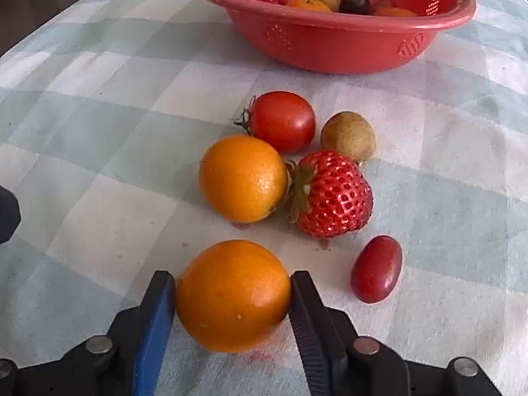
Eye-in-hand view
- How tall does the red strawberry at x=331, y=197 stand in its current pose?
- Its top is 1.2 inches up.
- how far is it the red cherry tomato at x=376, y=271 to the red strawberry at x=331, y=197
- 1.3 inches or so.
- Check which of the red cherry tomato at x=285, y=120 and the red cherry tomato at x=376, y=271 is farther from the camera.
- The red cherry tomato at x=285, y=120 is farther.
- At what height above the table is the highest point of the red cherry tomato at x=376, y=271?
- It reaches 0.6 inches.
